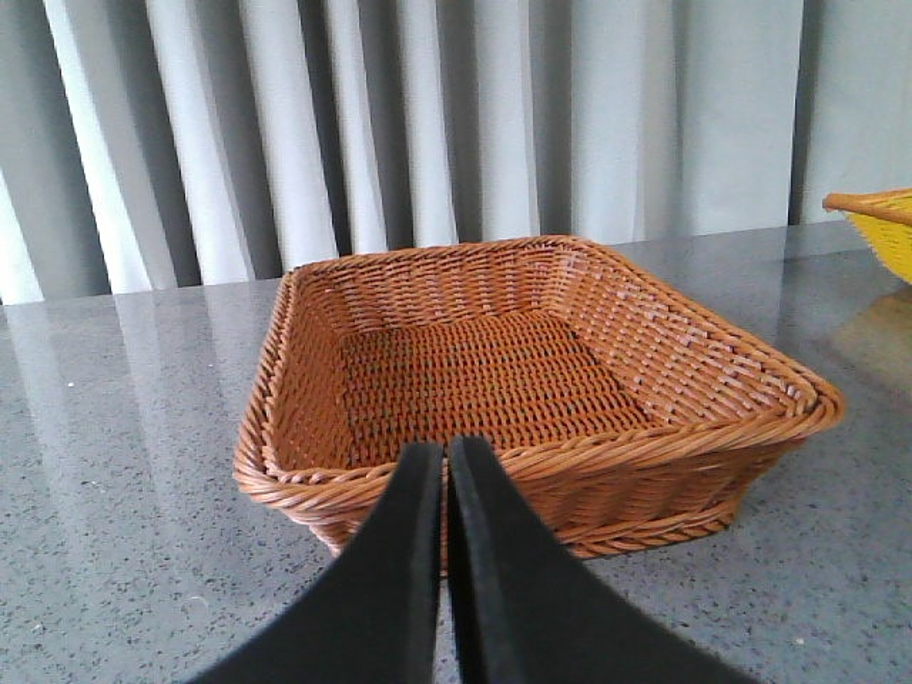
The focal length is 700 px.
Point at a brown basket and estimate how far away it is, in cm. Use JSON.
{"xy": [631, 412], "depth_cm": 39.6}
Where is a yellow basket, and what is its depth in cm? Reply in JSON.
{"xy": [881, 214], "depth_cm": 56.7}
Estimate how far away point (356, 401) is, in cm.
43.1
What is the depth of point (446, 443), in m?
0.376
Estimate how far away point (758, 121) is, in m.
0.768
